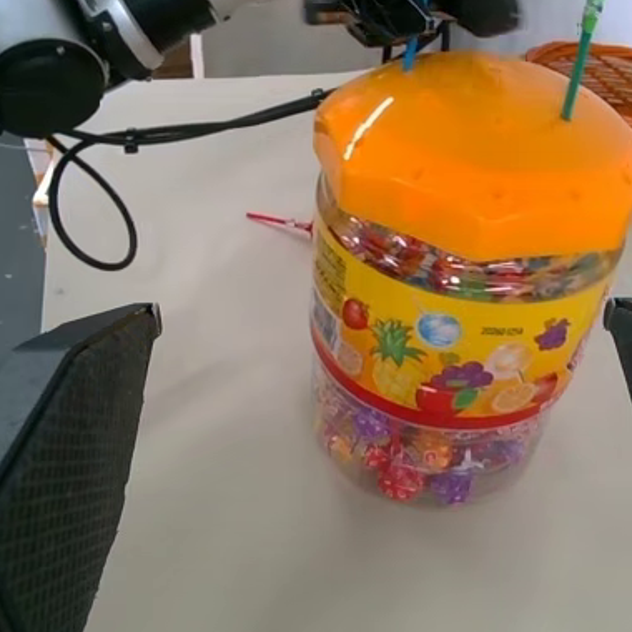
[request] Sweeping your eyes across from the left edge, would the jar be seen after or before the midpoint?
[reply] after
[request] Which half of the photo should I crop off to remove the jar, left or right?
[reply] right
